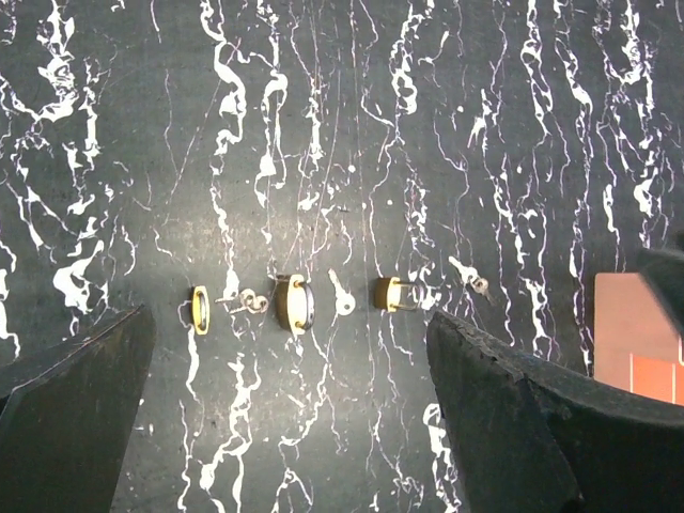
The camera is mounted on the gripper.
Along the camera's viewing axis, the padlocks seen at x=294, y=302 is 36.9 cm out.
As for the point at x=140, y=430 and the point at x=35, y=492, the farther away is the point at x=140, y=430.
Relative to the camera, the single key seen at x=342, y=294 sits at a depth of 42.6 cm.
The distance between the lens and the point at x=415, y=122 is 46.0 cm.
Looking at the point at x=141, y=59 and the point at x=94, y=400, the one further back is the point at x=141, y=59.
